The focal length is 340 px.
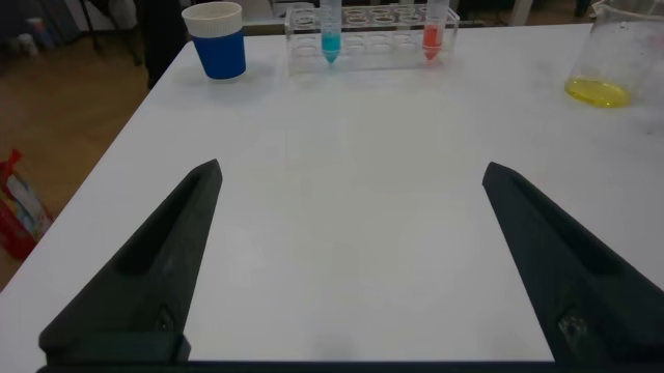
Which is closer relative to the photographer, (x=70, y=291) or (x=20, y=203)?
(x=70, y=291)

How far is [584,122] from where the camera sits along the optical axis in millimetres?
390

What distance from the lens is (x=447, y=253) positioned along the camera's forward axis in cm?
26.6

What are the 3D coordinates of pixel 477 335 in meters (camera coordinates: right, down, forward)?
(0.100, 0.099, 0.220)

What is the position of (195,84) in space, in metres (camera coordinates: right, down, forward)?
(-0.189, -0.146, 0.484)

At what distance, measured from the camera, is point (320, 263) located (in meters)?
0.262

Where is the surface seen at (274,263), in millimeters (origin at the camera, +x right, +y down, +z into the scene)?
(-41, 62, 264)

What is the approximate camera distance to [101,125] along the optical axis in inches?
68.43

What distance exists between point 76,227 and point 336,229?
0.760 feet

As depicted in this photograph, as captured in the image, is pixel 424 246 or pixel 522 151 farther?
pixel 522 151

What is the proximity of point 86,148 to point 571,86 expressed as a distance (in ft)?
6.158

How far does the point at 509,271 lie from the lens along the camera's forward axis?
0.253m

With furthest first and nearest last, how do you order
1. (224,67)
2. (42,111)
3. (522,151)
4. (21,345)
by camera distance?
(42,111) → (224,67) → (522,151) → (21,345)

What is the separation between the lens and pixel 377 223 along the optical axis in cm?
29.0

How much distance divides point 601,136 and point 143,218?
19.10 inches

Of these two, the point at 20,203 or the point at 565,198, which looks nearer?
the point at 565,198

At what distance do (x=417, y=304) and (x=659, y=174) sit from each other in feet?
0.951

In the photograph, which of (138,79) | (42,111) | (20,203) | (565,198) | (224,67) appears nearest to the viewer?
(565,198)

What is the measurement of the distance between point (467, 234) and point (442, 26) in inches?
12.42

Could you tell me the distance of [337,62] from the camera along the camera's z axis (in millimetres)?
512

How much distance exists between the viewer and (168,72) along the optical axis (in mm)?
514

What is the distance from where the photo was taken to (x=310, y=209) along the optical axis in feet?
0.994

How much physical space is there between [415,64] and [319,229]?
1.116 ft
